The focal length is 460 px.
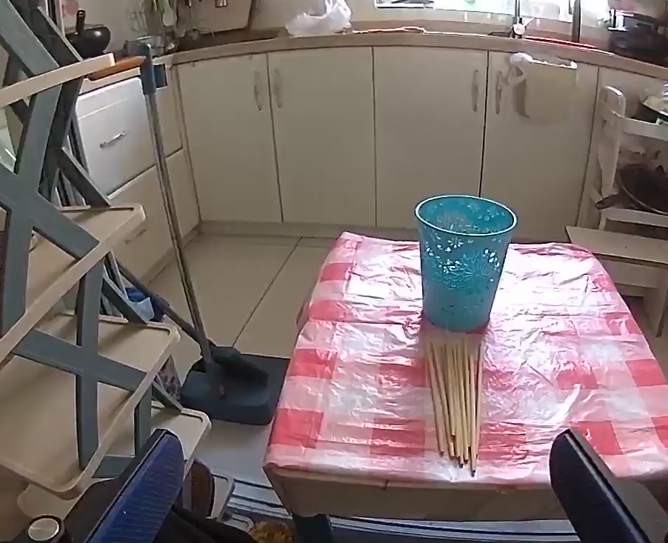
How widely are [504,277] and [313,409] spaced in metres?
0.407

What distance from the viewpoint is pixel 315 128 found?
1553 mm

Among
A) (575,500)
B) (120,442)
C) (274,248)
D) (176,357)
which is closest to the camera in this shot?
(575,500)

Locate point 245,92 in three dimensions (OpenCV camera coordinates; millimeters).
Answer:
(-322, -645, 1535)

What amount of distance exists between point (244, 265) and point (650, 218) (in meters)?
1.408

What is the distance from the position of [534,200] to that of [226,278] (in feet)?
3.694

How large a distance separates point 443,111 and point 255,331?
92.4cm

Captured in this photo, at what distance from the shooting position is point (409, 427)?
47.4 cm

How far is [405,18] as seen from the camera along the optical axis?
1749 millimetres

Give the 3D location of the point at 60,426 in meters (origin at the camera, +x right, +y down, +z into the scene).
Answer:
(-0.293, 0.156, 0.401)

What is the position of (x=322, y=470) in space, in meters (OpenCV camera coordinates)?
(-0.013, 0.198, 0.427)

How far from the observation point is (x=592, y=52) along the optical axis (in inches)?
45.78

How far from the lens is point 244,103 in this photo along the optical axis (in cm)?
155.8

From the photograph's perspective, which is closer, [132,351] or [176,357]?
[132,351]

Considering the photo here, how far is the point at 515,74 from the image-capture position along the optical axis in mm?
1225

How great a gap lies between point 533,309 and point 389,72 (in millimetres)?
1031

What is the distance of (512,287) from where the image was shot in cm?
70.0

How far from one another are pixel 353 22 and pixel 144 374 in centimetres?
180.4

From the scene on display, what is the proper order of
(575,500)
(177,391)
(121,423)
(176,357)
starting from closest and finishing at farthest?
1. (575,500)
2. (121,423)
3. (177,391)
4. (176,357)

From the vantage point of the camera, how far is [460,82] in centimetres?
134.5

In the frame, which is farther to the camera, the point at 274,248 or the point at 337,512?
the point at 274,248

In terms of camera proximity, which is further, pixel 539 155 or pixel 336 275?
pixel 539 155

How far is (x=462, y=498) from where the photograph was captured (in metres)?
0.411
